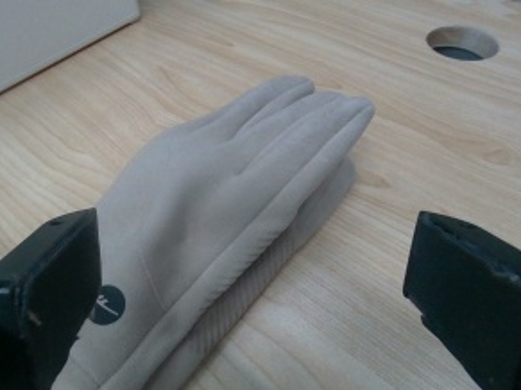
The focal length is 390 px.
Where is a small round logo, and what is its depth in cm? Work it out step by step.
Position in the image: (108, 310)
Opposite edges: (102, 324), (116, 289)
Apparent size = √((116 - 102)² + (324 - 289)²) = 38 px
Real size ≈ 1.4 cm
Distance = focal length · real size / apparent size = 390 · 1.4 / 38 = 14.4 cm
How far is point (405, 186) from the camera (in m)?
0.214
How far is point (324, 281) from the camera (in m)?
0.183
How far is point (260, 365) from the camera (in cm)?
16.2
